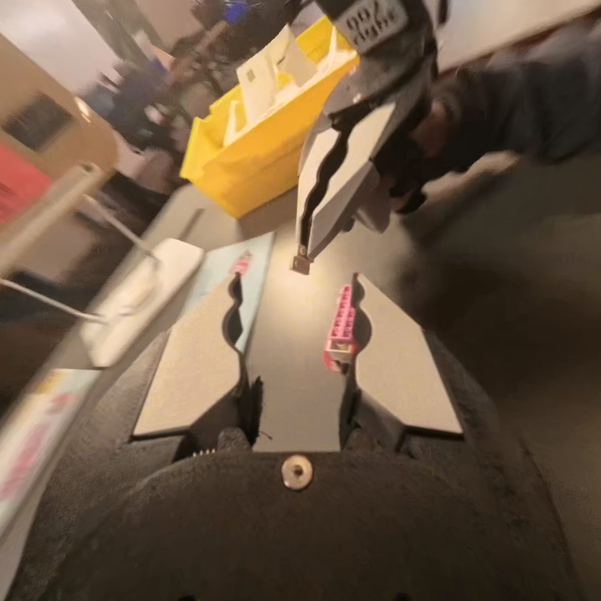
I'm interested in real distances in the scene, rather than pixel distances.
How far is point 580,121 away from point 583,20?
0.236 metres

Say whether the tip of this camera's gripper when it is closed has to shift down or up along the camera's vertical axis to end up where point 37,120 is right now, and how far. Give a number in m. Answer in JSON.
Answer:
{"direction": "up", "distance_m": 0.207}

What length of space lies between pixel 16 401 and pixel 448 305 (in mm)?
2983

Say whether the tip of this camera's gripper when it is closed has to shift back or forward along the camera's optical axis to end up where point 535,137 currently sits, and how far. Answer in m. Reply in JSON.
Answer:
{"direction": "forward", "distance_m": 0.053}

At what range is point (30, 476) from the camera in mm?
296

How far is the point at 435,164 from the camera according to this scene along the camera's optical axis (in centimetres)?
20.8

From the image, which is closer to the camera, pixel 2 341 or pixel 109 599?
pixel 109 599

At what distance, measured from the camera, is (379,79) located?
0.536ft

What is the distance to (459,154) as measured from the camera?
0.209 m

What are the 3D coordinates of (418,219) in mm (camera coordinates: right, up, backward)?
(117, 80, -251)

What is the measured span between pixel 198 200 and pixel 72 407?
0.431m

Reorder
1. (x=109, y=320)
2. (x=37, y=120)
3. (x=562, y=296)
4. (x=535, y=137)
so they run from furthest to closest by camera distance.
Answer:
1. (x=109, y=320)
2. (x=37, y=120)
3. (x=535, y=137)
4. (x=562, y=296)

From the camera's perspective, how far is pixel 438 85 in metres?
0.198

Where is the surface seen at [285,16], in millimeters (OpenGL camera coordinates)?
(-87, 1666, -1479)

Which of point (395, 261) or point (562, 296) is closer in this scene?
point (562, 296)

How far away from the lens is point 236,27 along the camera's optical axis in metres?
2.377

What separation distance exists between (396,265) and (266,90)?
0.342m

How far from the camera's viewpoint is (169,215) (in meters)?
0.590

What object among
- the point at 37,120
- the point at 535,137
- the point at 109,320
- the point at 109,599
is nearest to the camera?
the point at 109,599

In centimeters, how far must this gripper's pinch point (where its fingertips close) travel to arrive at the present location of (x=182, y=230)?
44.2

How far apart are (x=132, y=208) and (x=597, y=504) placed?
3185 mm

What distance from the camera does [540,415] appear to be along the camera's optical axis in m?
0.140

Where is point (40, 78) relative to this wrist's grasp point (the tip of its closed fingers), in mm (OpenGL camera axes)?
(-321, 259, -159)

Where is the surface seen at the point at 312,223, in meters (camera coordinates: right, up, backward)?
(0.008, 0.047, -0.154)

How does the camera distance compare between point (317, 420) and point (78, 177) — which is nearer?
point (317, 420)

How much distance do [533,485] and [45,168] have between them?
492 mm

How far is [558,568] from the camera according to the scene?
42 millimetres
